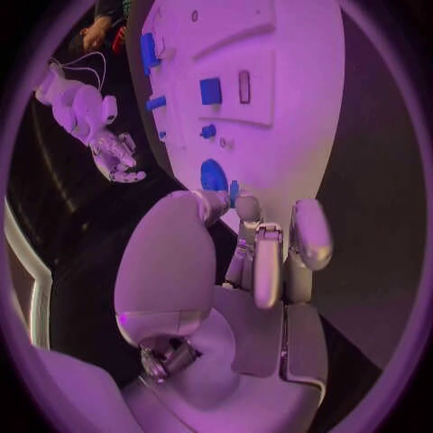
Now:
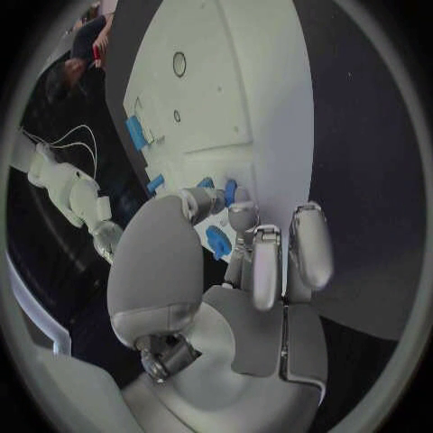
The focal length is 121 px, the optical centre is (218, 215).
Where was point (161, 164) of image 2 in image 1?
[167, 85]
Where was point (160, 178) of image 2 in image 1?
[162, 99]
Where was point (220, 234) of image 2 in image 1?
[216, 167]
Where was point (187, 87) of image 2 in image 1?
out of view
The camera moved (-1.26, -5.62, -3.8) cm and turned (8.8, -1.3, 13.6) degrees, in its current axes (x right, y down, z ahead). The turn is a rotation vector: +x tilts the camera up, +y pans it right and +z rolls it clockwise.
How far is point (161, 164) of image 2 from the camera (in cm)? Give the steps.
In image 1: (167, 85)
Lens distortion: too large to triangulate
Depth ~ 23.5 cm
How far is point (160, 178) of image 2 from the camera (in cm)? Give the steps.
In image 1: (162, 99)
Lens distortion: too large to triangulate
Depth ~ 23.9 cm
